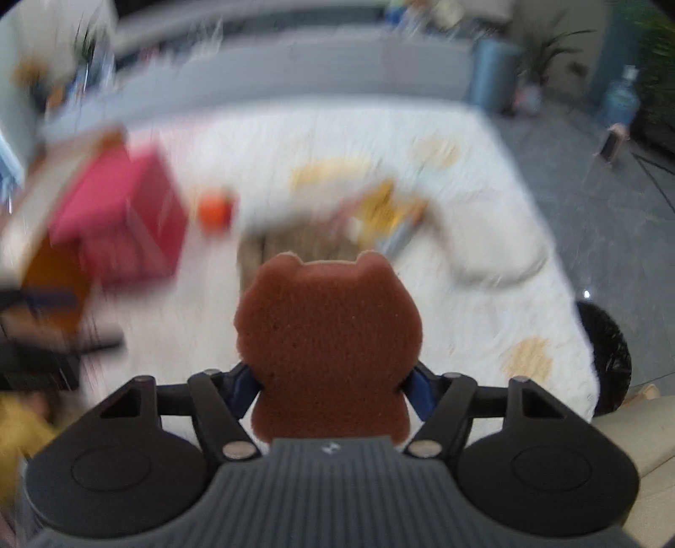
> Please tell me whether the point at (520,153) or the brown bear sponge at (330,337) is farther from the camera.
the point at (520,153)
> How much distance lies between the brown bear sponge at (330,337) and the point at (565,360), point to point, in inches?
12.1 inches
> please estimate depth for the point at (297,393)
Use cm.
10.2 centimetres
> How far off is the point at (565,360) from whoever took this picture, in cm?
26.7 centimetres
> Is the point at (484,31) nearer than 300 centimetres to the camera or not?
yes
